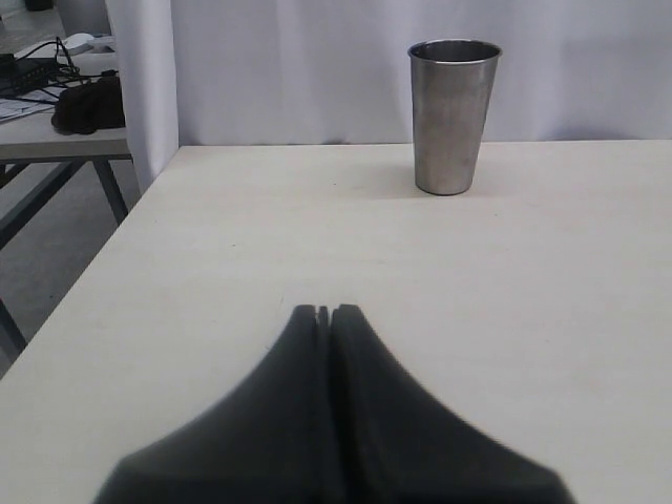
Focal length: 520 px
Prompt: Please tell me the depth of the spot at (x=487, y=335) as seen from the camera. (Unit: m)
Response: 0.377

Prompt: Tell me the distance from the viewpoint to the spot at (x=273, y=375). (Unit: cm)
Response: 8.7

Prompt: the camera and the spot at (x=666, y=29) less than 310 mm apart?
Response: no

